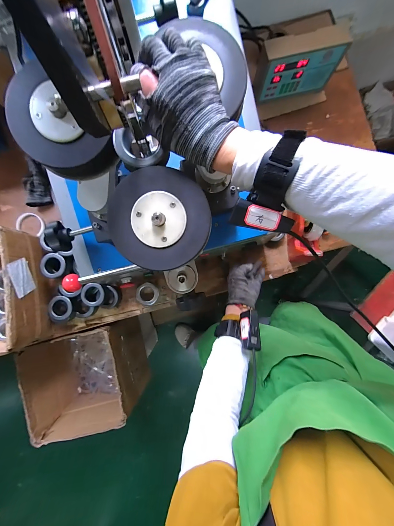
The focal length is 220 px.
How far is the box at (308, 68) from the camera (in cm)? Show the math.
Edges: (256, 71), (347, 50)
Actual size: about 27.3 cm
Size in pixels = sqrt((347 - 256)^2 + (71 - 50)^2) = 93 px
Distance from the camera = focal length * actual size / size in pixels = 220 * 27.3 / 93 = 64.6 cm
